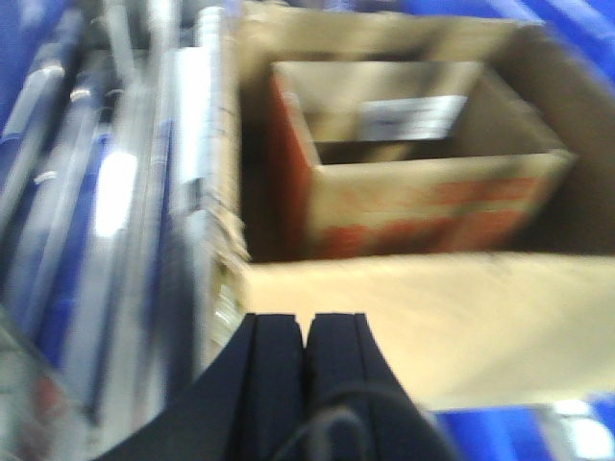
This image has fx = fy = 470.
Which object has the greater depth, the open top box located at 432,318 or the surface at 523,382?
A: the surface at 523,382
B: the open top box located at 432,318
A: the surface at 523,382
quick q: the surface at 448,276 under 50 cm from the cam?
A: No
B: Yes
B: Yes
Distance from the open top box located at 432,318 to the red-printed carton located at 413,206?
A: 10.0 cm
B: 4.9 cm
A: 10.0 cm
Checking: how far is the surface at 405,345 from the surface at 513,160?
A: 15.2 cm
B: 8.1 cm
A: 15.2 cm
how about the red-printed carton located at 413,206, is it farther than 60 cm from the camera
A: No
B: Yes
A: No
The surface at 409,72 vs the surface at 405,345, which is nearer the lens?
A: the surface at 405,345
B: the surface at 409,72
A: the surface at 405,345
